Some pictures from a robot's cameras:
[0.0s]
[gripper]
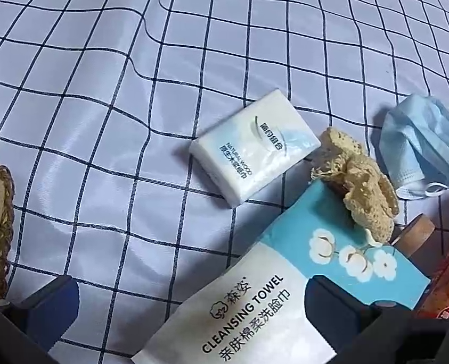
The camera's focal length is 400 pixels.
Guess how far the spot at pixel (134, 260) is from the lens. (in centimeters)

~24.2 centimetres

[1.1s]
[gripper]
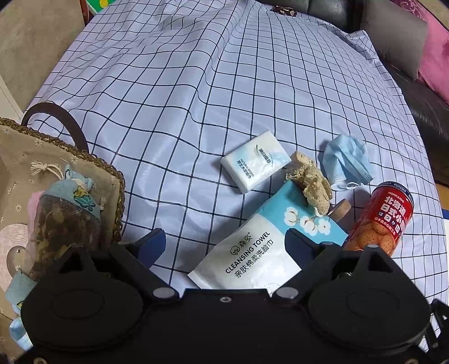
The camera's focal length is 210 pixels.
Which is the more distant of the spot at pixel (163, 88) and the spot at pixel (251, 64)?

the spot at pixel (251, 64)

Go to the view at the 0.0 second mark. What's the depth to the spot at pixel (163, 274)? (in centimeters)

~24.3 centimetres

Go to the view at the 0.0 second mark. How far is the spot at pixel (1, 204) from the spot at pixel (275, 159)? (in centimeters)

~16.7 centimetres

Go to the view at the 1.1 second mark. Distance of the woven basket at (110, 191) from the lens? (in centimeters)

~16.0 centimetres

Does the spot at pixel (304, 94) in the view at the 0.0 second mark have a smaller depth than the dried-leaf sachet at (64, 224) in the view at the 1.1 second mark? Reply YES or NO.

NO

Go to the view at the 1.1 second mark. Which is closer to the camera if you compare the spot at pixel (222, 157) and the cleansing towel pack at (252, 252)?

the cleansing towel pack at (252, 252)

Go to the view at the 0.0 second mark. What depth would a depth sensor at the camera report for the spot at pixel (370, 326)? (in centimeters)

~8.5 centimetres

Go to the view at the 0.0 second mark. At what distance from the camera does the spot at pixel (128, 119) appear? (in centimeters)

~25.6 centimetres

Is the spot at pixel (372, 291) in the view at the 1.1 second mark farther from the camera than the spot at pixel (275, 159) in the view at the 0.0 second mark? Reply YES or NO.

NO

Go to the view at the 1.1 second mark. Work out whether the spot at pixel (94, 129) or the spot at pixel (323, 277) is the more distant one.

the spot at pixel (94, 129)

